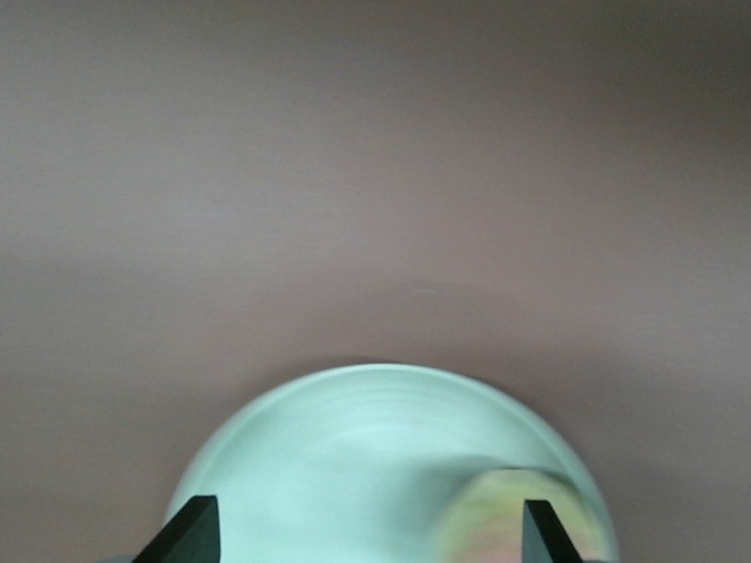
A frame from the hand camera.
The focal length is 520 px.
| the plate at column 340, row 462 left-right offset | 2.5 centimetres left |
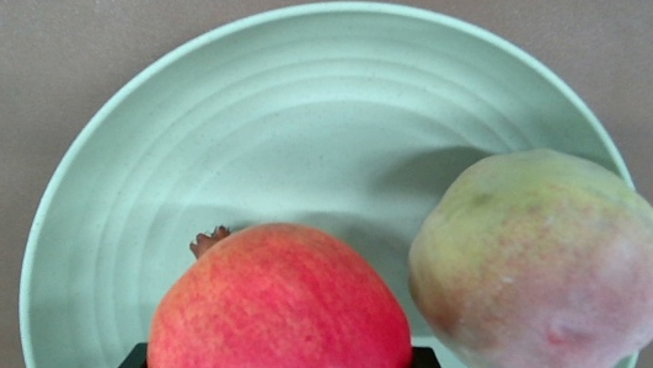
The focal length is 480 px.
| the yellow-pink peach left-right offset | 7.3 centimetres right |
